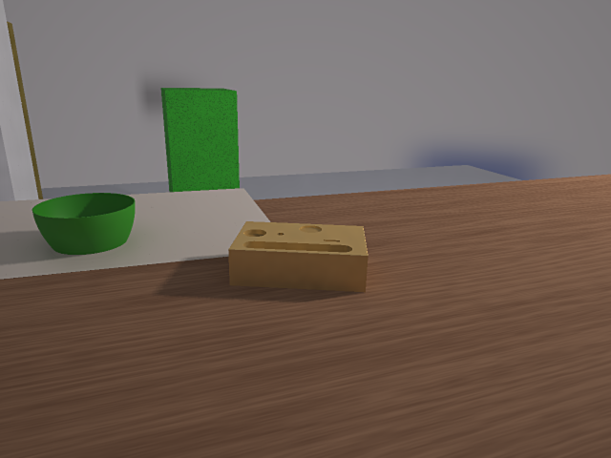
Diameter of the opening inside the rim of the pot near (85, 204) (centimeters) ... 14
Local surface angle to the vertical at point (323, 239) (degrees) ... 89
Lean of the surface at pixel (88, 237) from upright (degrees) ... 16
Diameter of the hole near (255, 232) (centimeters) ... 3
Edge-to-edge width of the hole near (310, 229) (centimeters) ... 3
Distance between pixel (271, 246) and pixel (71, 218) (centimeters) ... 28
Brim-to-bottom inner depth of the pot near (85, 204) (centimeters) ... 5
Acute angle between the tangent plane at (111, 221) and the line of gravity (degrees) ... 7
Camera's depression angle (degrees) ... 19
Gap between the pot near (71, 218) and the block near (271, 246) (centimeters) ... 18
